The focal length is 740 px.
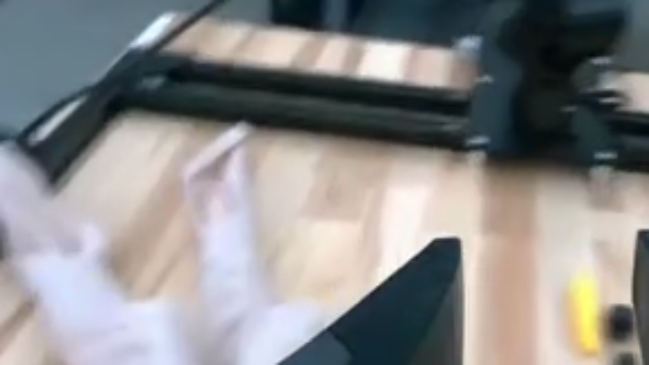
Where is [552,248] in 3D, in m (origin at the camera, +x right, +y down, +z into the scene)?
(0.168, 0.049, 0.526)

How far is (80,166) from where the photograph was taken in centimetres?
60.5

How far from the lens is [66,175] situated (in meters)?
0.597

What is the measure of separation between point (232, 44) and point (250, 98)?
0.389ft

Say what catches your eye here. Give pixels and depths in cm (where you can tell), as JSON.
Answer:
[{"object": "small banana", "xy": [584, 318], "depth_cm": 46.2}, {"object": "dark berry", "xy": [625, 363]}]

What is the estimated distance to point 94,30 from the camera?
2.590 meters

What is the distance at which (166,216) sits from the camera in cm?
55.9

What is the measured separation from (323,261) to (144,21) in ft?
7.507

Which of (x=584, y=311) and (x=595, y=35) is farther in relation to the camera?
(x=595, y=35)

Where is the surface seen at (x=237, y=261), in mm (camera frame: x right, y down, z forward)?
(-51, 49, 480)

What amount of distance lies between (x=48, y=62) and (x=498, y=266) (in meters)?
2.166

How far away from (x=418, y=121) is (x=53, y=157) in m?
0.282

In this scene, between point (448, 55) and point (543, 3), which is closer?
point (543, 3)

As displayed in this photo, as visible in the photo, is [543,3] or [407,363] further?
[543,3]

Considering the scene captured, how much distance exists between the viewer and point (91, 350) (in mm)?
404

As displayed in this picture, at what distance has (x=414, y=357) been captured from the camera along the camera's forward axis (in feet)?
0.228

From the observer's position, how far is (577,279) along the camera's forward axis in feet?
1.609

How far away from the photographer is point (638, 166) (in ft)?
1.963
